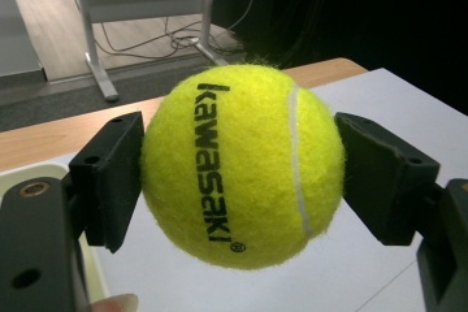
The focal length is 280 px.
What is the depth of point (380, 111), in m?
0.506
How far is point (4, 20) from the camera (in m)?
1.378
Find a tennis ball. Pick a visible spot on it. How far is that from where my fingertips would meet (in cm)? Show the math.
Where the fingertips would meet: at (232, 143), depth ~ 10.8 cm
Tennis ball: at (243, 150), depth ~ 6.3 cm
Ahead = object depth - fingertip depth = 6.3 - 10.8 = -4.5 cm
Right of the fingertips ~ 0.1 cm
Down from the fingertips ~ 0.3 cm
Straight-line distance = sqrt(ahead**2 + right**2 + down**2) = sqrt((-4.5)**2 + 0.1**2 + 0.3**2) = 4.5 cm
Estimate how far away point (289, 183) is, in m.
0.064
